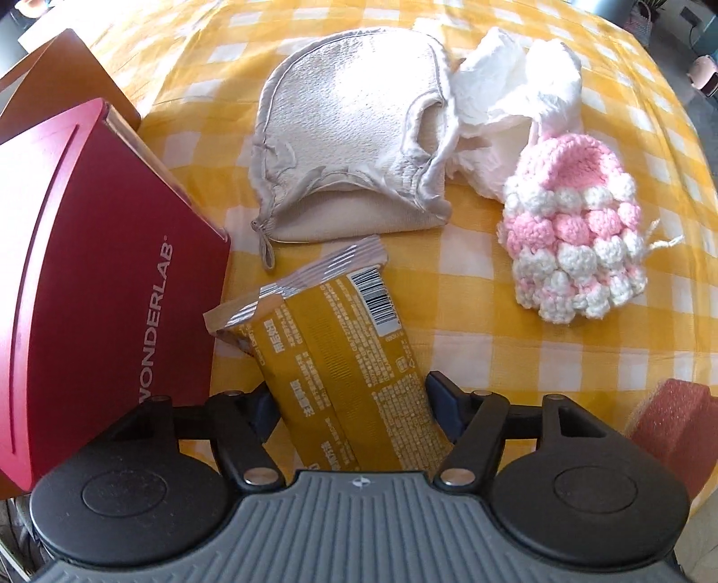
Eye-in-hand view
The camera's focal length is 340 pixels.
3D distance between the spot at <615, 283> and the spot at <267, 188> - 19 centimetres
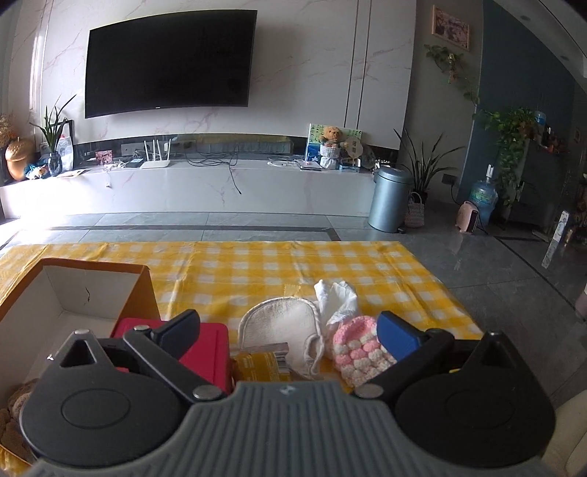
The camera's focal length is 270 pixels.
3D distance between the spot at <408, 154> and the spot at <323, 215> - 92 centimetres
